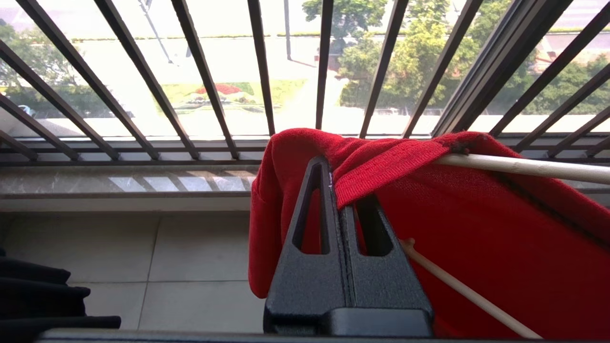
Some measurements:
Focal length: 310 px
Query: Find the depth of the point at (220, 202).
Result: 1.075 m
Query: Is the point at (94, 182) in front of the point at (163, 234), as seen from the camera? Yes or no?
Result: yes
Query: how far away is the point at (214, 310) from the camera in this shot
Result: 1.132 m
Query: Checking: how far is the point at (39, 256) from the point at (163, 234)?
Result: 0.455 m
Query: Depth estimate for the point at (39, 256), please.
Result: 1.179 m
